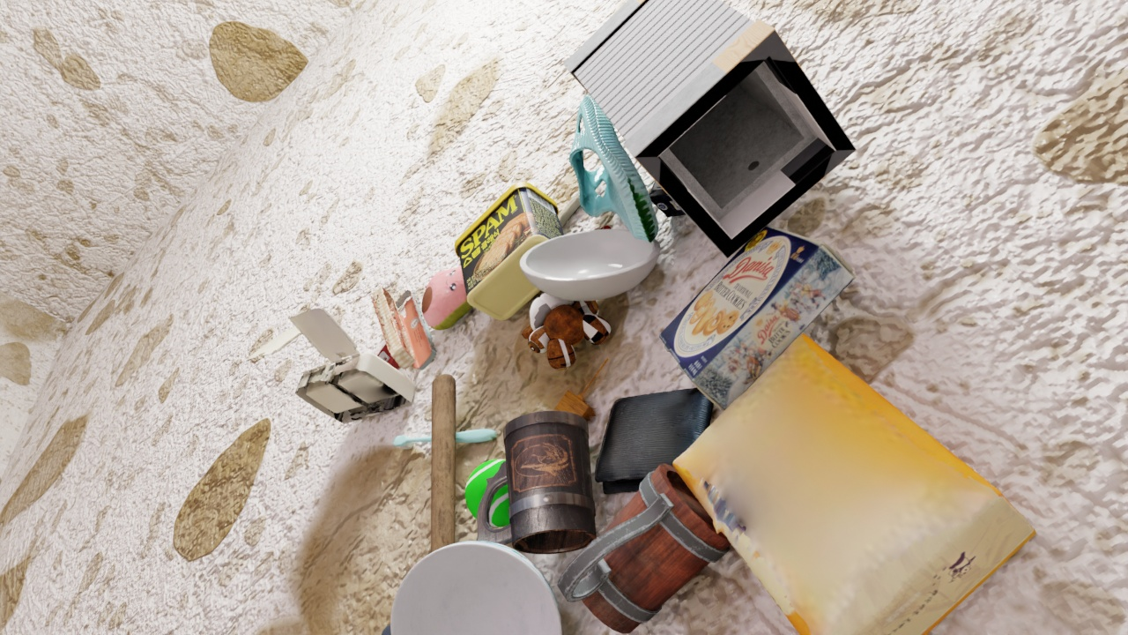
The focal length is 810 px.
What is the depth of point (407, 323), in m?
1.107
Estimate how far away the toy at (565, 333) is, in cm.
88.1
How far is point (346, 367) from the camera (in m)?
1.016
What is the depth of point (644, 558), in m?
0.572
